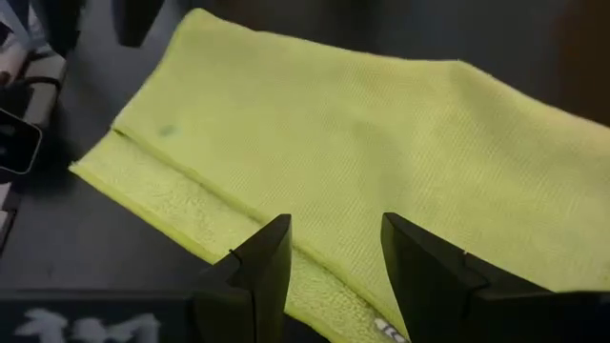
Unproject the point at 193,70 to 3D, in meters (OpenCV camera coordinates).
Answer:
(-0.086, -0.079, 0.235)

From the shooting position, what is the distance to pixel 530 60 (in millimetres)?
182

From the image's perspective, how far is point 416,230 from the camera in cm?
8.8

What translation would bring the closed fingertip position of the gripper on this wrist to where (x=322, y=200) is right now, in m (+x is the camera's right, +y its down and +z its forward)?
(-0.002, -0.004, 0.058)

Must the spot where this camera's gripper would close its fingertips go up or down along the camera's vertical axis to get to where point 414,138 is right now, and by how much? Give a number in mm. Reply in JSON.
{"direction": "up", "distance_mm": 37}

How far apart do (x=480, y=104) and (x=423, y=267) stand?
120 millimetres

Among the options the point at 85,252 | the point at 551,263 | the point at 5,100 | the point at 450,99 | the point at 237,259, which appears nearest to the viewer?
the point at 237,259

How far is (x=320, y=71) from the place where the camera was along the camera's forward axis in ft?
0.655

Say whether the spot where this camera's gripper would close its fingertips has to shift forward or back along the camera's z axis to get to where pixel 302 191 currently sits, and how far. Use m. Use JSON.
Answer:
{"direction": "forward", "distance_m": 0.063}

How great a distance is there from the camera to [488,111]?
0.157 meters

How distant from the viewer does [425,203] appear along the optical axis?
15.3 centimetres

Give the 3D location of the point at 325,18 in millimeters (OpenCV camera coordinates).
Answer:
(15, -118, 235)

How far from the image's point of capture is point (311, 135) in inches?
7.29

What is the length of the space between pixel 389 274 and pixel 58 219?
0.227 m

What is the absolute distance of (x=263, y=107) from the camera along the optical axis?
0.204 meters

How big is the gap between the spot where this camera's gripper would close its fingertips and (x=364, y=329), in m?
0.060

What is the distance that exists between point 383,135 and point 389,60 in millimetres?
48

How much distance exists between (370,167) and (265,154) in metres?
0.063

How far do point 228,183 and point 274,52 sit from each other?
100mm

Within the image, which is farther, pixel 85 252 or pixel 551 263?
pixel 85 252

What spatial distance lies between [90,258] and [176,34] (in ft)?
0.590

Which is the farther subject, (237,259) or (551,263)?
(551,263)

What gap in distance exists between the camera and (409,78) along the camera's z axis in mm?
175

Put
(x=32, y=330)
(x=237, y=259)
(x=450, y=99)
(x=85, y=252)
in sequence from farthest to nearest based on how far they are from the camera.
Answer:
(x=85, y=252), (x=450, y=99), (x=237, y=259), (x=32, y=330)

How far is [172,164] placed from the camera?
202 millimetres

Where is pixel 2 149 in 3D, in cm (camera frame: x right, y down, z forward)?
(-21.5, -1.7, 21.6)

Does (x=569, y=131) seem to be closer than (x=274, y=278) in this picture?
No
